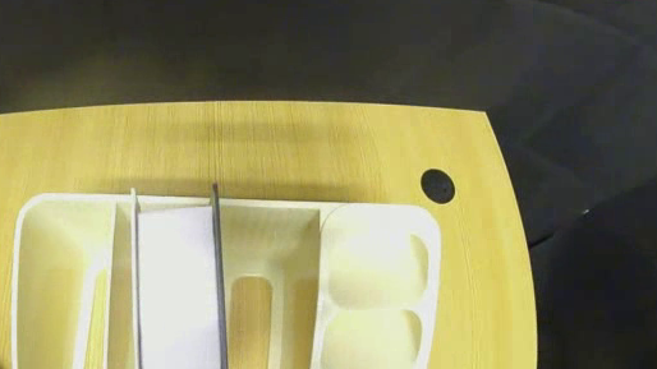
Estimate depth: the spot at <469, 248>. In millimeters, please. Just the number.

540

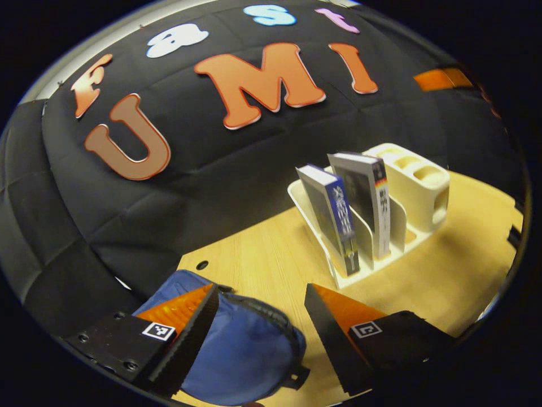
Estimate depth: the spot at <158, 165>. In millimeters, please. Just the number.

521

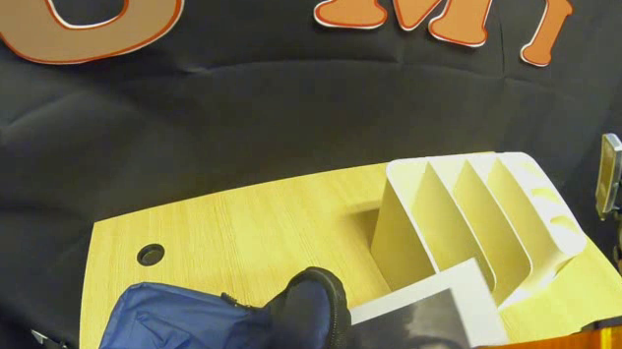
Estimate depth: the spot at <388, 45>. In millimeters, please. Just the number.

544

